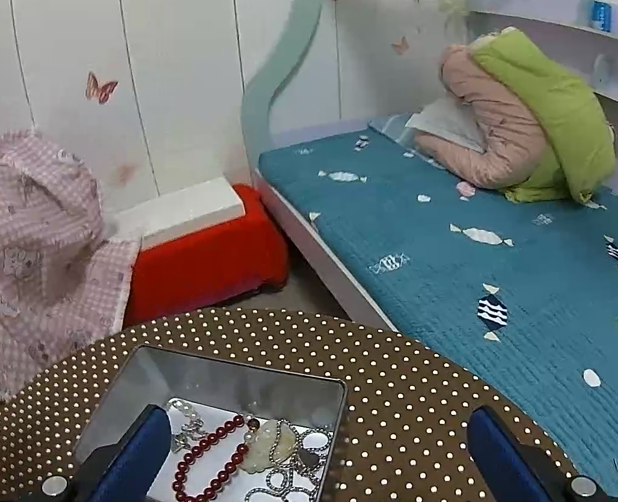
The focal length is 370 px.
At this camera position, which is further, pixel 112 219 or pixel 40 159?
pixel 112 219

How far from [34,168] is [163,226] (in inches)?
18.89

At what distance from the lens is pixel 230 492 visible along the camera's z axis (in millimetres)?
197

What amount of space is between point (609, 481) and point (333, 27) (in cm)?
161.1

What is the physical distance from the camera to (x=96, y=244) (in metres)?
1.068

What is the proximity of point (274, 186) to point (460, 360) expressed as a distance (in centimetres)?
88.8

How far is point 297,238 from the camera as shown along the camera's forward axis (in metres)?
1.158

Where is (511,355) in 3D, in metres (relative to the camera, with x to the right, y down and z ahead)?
(0.372, 0.180, 0.588)

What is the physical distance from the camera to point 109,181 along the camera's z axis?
4.150ft

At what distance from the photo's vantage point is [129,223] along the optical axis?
1226 mm

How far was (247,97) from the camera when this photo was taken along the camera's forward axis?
1.324 meters

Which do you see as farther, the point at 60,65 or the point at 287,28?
the point at 287,28

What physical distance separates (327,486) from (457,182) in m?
1.142

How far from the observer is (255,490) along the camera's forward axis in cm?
19.7

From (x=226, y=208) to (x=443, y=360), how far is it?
3.390 ft

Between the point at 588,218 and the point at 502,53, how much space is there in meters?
0.597

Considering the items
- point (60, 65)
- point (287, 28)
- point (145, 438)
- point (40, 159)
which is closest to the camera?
point (145, 438)

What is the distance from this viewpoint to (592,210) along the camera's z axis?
988mm

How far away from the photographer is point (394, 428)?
0.751ft

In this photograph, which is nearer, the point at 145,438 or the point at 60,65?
the point at 145,438

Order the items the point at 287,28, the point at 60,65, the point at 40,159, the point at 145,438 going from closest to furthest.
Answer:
the point at 145,438
the point at 40,159
the point at 60,65
the point at 287,28

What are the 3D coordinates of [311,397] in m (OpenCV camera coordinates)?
(0.001, 0.086, 0.207)

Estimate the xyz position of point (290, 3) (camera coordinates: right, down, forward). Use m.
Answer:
(-0.077, -0.954, 1.191)
